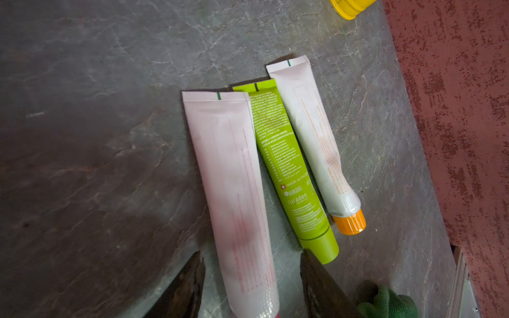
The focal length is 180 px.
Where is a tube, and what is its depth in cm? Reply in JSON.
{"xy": [218, 113], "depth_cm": 12.7}
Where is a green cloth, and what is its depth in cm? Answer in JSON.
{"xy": [389, 306], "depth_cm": 19.6}
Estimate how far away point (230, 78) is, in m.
0.15
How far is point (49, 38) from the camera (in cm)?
9.1
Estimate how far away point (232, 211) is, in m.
0.12
